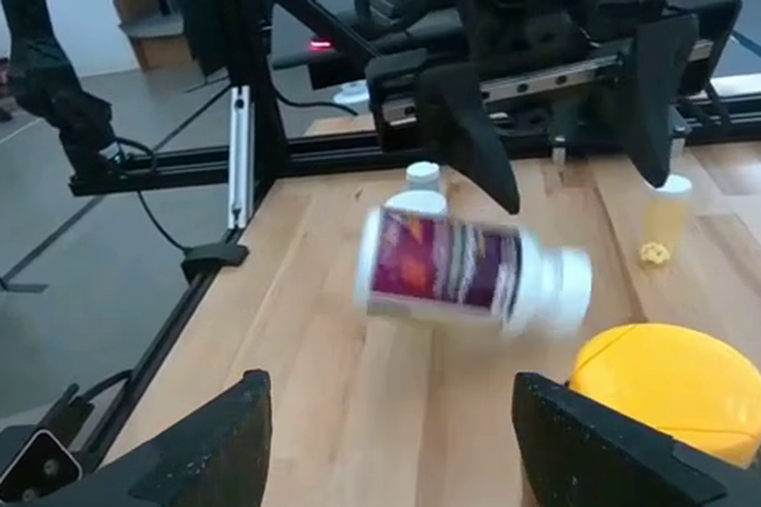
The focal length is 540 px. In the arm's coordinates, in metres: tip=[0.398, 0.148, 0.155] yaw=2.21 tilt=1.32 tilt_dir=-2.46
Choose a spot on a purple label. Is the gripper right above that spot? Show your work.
Purple label: at (444, 263)
Where the gripper would land: below the image
Offset right in the image ≈ 0.026 m
Offset up in the image ≈ 0.147 m
Image right, in the arm's axes = (cos(yaw), sin(yaw)) = (cos(2.21), sin(2.21)) = (-0.597, 0.803)
Image up, in the arm's axes = (-sin(yaw), cos(yaw)) = (-0.803, -0.597)
Move = offset right × image right + offset up × image up = 0.026 × (-0.597, 0.803) + 0.147 × (-0.803, -0.597) = (-0.134, -0.067) m
Goal = tip + move = (0.398, 0.148) + (-0.134, -0.067) = (0.264, 0.081) m
Length of the move = √((-0.134)² + (-0.067)²) = 0.150 m
Lined up (within 0.02 m)? 0.150 ≥ 0.02, so no
